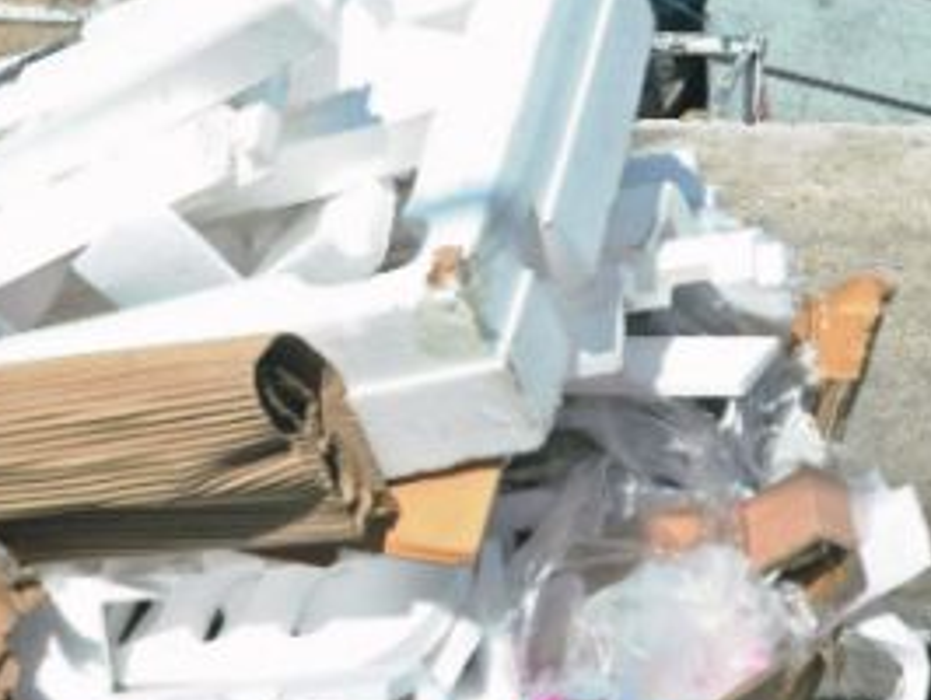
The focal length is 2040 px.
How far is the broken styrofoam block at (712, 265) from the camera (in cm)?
268.2
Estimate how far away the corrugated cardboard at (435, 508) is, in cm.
194.3
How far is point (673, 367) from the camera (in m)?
2.490
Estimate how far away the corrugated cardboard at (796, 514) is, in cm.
229.9
